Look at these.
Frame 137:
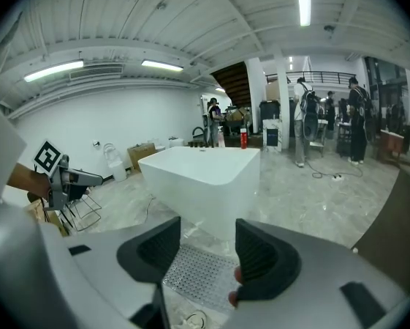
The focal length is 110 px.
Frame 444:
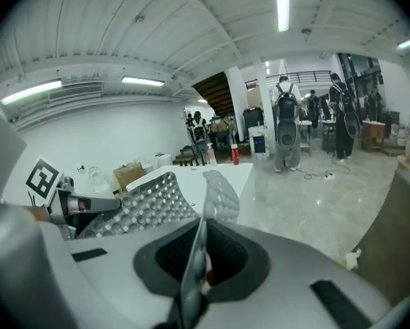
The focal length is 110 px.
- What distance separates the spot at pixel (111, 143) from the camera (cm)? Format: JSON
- {"result_cm": 256}
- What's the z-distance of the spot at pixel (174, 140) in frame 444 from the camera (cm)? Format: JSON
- {"result_cm": 451}
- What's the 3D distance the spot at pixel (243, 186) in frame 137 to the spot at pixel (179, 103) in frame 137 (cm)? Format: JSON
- {"result_cm": 437}
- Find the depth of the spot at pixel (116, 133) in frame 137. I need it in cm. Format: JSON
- {"result_cm": 260}
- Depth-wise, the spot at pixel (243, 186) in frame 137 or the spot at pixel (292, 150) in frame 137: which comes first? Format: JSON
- {"result": "spot at pixel (243, 186) in frame 137"}
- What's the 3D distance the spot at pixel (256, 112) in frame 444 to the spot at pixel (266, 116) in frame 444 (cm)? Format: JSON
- {"result_cm": 41}
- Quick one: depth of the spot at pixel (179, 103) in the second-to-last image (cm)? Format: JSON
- {"result_cm": 401}
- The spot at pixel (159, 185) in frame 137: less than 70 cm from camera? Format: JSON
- {"result": false}
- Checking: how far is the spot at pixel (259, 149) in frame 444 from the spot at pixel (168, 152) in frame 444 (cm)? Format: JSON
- {"result_cm": 328}
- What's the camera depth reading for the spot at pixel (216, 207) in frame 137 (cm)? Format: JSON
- {"result_cm": 66}
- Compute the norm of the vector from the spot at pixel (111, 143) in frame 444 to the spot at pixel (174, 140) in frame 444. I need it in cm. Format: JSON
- {"result_cm": 241}
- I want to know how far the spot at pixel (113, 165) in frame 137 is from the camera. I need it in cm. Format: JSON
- {"result_cm": 224}
